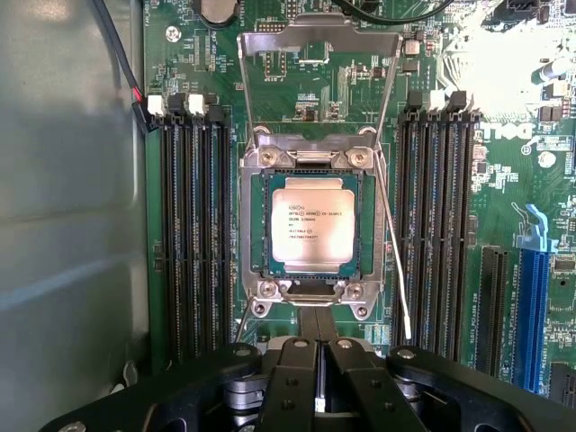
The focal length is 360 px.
<question>How far away from the viewer does the spot at <164, 152> sit in inches? Just the number.</question>
<answer>7.4</answer>
<question>What depth would a depth sensor at the camera report for the spot at <192, 261> in inches? Just the number.</question>
<answer>7.8</answer>
<question>I'd like the distance from the camera to the spot at <485, 148>. Report lengths in inches. Just the number.</question>
<answer>7.2</answer>
<question>From this vantage point, how far off is the spot at <39, 194> in inches? Just the number.</question>
<answer>4.7</answer>
<question>In the actual world, the spot at <491, 194> is how far from the spot at <282, 138> in inches? Just the number.</question>
<answer>4.6</answer>
<question>How far does the spot at <282, 138> lie from the point of view of this shot in inches? Just the number.</question>
<answer>7.3</answer>
<question>the depth at the spot at <491, 194> in inches? Just the number.</question>
<answer>7.4</answer>
